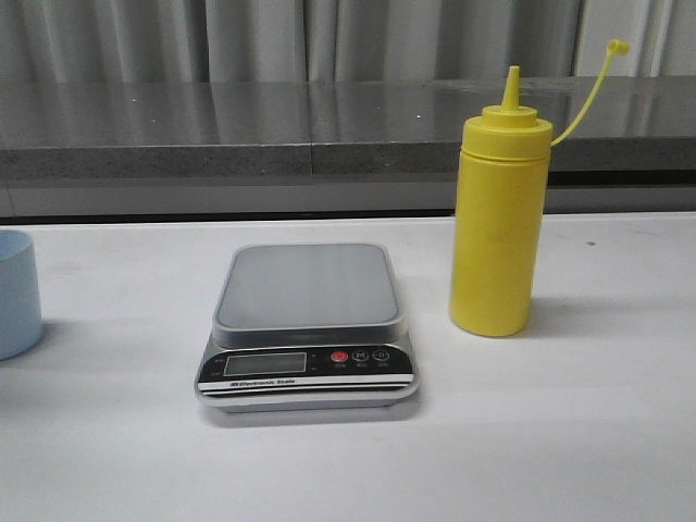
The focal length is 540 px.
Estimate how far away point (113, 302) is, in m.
0.481
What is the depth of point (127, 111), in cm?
131.2
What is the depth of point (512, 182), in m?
0.373
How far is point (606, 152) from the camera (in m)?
0.630
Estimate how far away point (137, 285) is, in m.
0.513
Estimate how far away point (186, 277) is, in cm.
52.2
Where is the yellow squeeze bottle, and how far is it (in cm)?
(506, 152), 36.8 cm
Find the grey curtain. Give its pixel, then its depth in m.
(42, 41), 1.263 m
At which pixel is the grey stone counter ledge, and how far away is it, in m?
(637, 127), 1.218 m
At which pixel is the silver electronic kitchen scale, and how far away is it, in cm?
(309, 343), 37.8 cm
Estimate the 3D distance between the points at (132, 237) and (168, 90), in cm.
79.2
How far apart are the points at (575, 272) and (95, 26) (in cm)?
119.2
